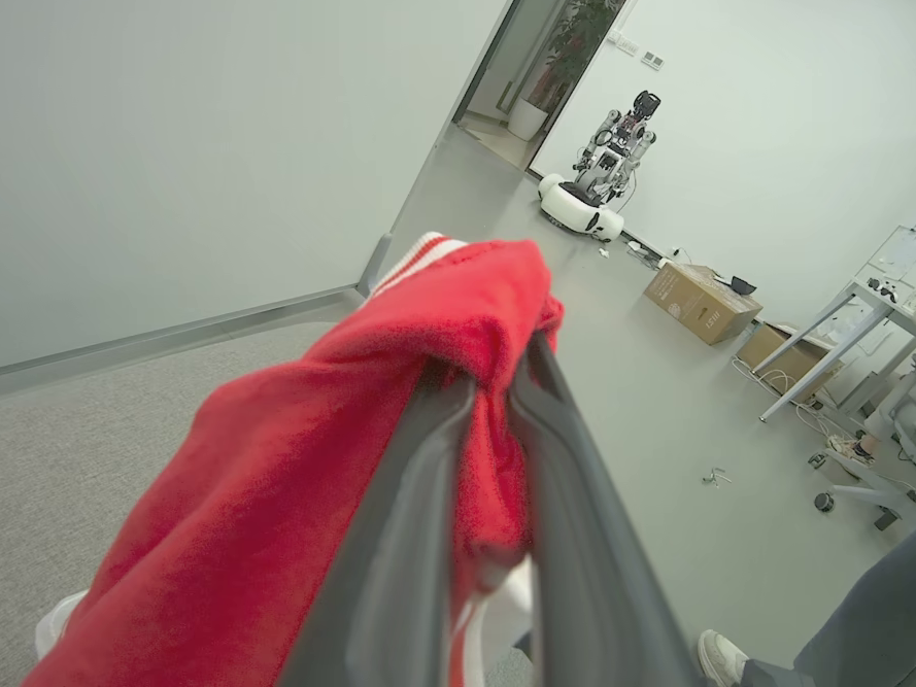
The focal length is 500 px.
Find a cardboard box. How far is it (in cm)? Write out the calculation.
Pixel: (715, 312)
Endpoints: (684, 325), (716, 281)
Apparent size = √((716 - 684)² + (325 - 281)²) = 54 px
Actual size ≈ 31.3 cm
Depth = focal length × actual size / apparent size = 500 × 31.3 / 54 = 289.8 cm
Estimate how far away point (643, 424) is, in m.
1.87
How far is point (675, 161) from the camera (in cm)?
348.2
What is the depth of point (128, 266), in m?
0.74
